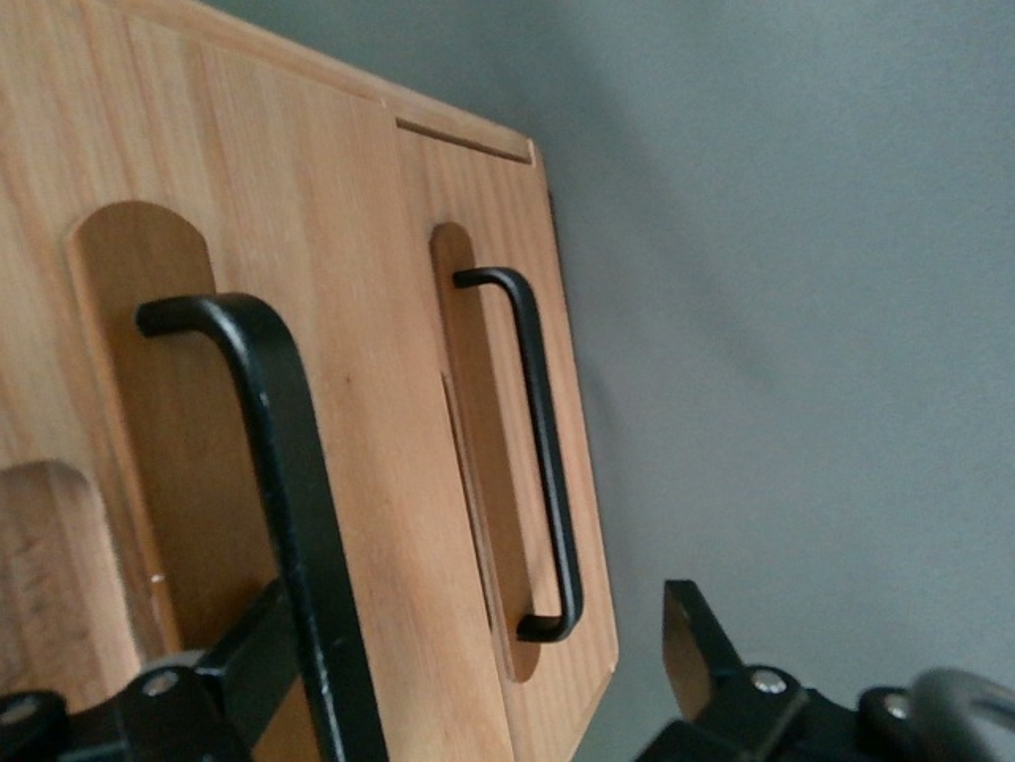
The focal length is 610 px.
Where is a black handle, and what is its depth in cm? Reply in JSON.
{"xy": [248, 332], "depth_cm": 10.8}
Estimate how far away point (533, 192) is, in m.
0.353
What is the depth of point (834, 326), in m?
0.319
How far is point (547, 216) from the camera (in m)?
0.368
